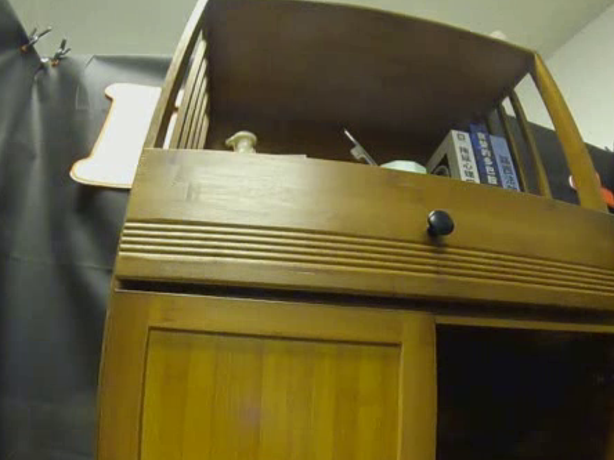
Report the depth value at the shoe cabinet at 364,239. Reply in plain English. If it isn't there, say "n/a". The shoe cabinet at 364,239 has a depth from the camera of 37.7 cm.
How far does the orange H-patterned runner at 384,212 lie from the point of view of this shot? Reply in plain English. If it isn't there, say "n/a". n/a
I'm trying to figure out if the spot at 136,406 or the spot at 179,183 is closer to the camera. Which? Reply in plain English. Between the spot at 136,406 and the spot at 179,183, the one that comes first in depth is the spot at 136,406.
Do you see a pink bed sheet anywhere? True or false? False.
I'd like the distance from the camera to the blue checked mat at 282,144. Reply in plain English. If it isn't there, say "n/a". n/a
